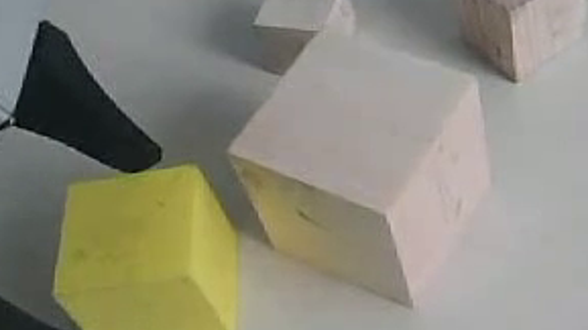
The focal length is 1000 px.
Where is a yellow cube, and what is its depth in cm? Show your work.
Position in the image: (145, 280)
Edge pixels: (55, 276), (236, 249)
Size in the image = sqrt((236 - 55)**2 + (276 - 249)**2) = 183 px
True size ~ 8.3 cm
Depth = focal length * true size / size in the image = 1000 * 8.3 / 183 = 45.4 cm
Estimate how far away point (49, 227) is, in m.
0.521
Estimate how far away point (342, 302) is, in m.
0.470
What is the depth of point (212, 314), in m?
0.444
